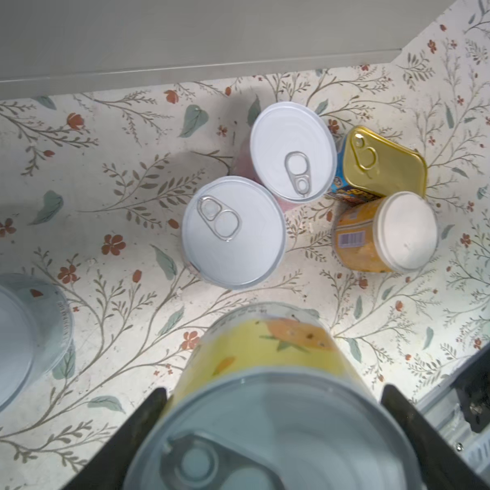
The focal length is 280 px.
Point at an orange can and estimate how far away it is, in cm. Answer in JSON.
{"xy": [387, 230], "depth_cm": 22.8}
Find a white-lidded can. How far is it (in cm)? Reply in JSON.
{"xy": [232, 221], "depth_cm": 19.5}
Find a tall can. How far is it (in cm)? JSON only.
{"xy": [286, 157], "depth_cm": 21.2}
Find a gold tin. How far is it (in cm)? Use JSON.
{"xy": [382, 169], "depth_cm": 26.4}
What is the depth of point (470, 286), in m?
0.37
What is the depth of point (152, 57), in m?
0.21
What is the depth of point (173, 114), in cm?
24.1
